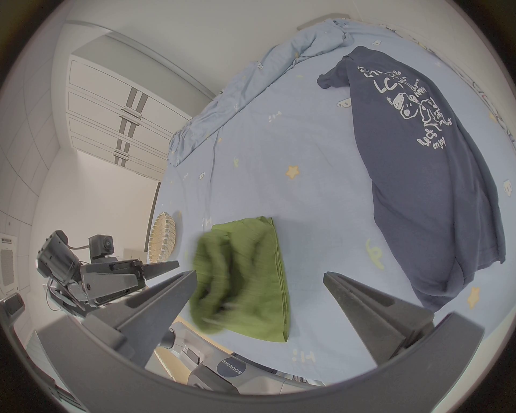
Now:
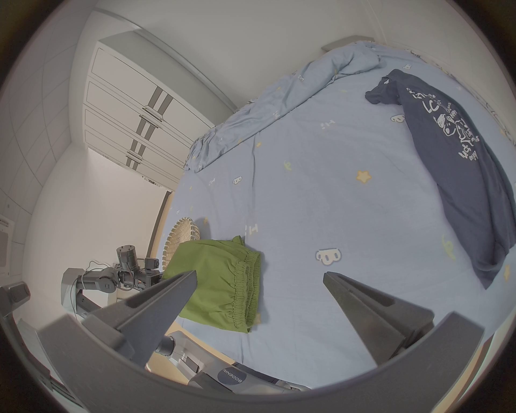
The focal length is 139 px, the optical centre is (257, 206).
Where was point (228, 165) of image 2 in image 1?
[197, 160]
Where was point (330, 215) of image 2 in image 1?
[259, 210]
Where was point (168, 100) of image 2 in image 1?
[144, 98]
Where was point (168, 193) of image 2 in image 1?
[159, 183]
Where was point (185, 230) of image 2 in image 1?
[164, 223]
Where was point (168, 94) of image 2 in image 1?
[143, 93]
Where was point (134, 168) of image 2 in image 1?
[122, 165]
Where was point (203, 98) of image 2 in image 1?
[179, 91]
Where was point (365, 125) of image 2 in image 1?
[308, 115]
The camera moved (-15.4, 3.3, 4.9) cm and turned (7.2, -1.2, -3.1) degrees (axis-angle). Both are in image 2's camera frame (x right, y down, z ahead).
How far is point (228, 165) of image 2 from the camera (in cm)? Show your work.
In image 1: (197, 160)
Lens distortion: too large to triangulate
Depth ≈ 70.0 cm
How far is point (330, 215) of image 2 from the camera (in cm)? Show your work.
In image 1: (259, 210)
Lens distortion: too large to triangulate
Depth ≈ 28.9 cm
